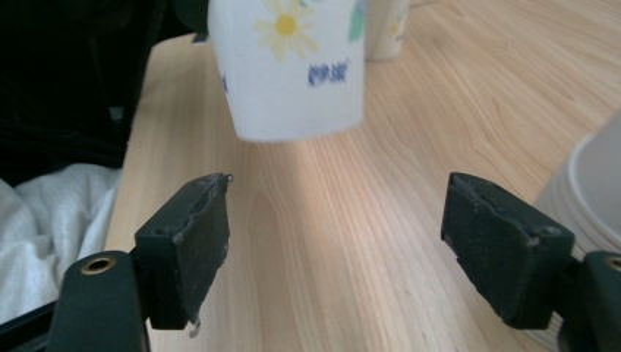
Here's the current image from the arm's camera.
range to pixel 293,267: 21.5 centimetres
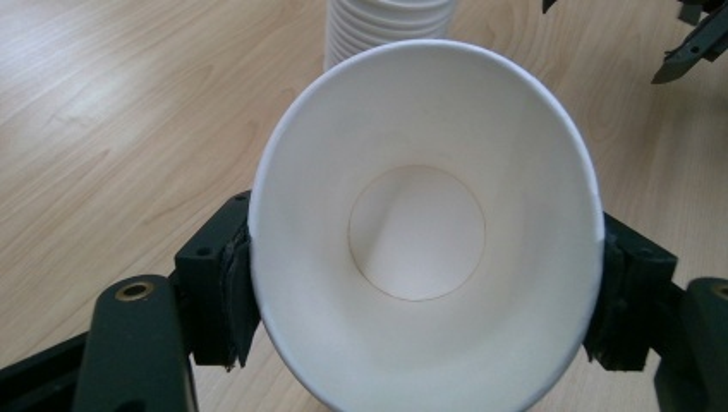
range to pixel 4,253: 20.3 centimetres
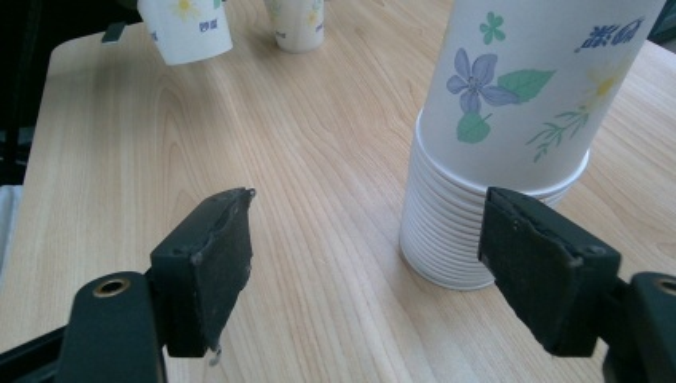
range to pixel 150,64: 38.8 centimetres
